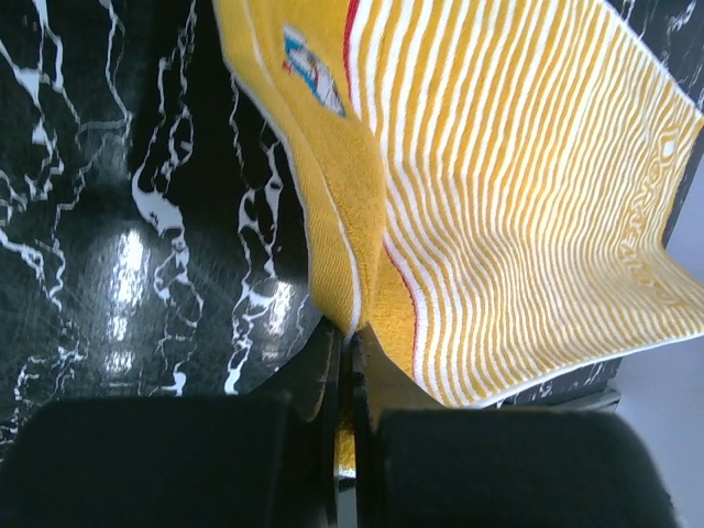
The spot at pixel <677, 406> is at a depth of 3 cm.
The distance from the camera to the spot at pixel <564, 196> comes out to 43 cm.
The spot at pixel <481, 253> has a depth from the camera of 33 cm.
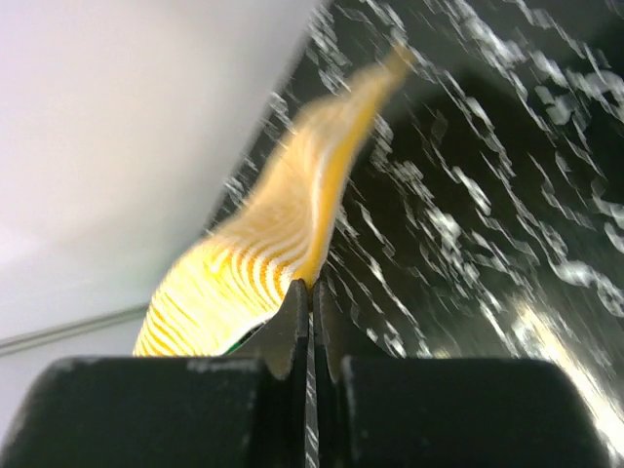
The spot at pixel <589, 281> is at a depth of 35 cm.
The distance from the camera to the spot at pixel <97, 213> comes out to 66 cm.
The spot at pixel <368, 175> has a depth from the camera of 53 cm.
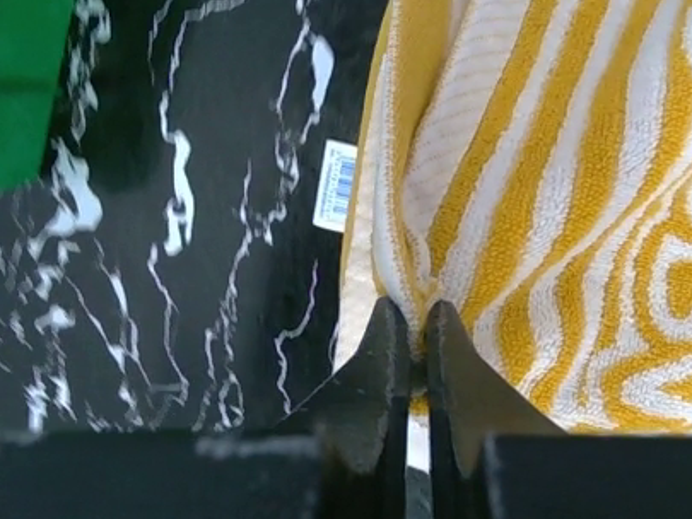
The spot at pixel <11, 291> is at a depth of 34 cm.
The distance from the camera to the spot at pixel <193, 45> comes out to 27 cm.
The spot at pixel <521, 7> has a depth from the camera of 20 cm.
